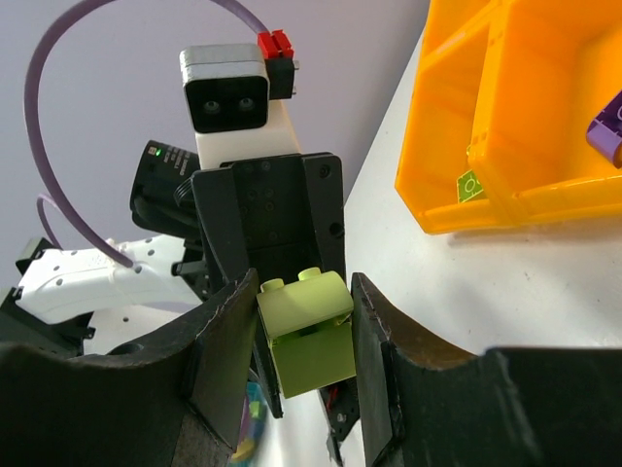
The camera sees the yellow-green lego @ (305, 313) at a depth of 13.0 cm.
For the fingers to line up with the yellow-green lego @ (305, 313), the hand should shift 0.1 cm right.
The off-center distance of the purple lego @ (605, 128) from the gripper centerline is 19.9 cm right.
